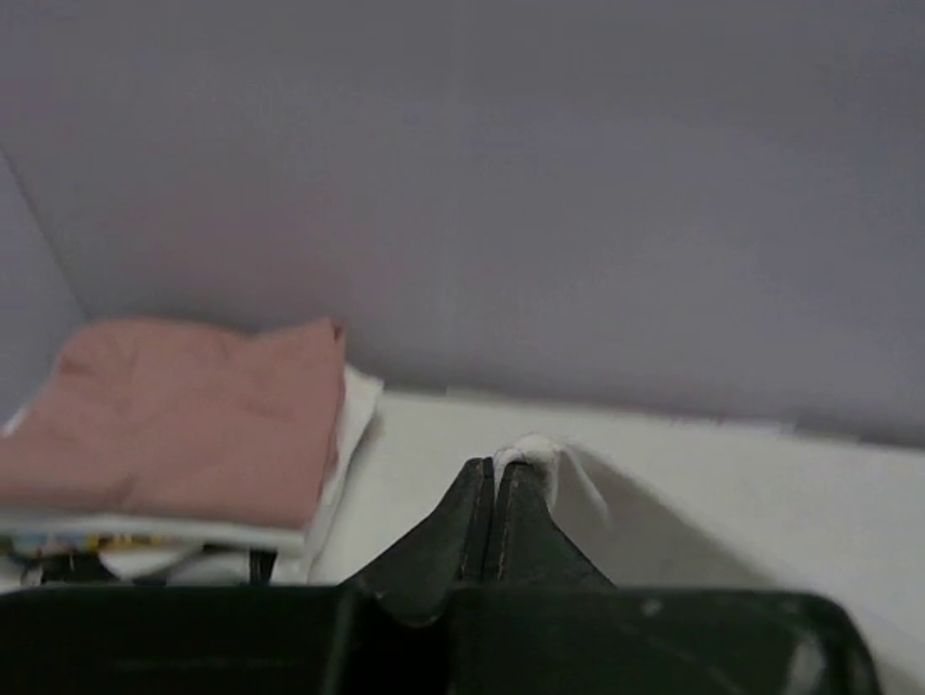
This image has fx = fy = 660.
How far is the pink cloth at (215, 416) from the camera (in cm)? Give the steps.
Real span: about 24.0 cm
Edge pixels: (33, 403), (335, 426)
Span in the image = sqrt((335 - 33)^2 + (426 - 403)^2) = 303 px
Depth = focal length * real span / span in the image = 660 * 24.0 / 303 = 52.3 cm
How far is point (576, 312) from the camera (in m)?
0.64
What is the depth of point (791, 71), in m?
0.46
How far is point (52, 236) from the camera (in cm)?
61.0
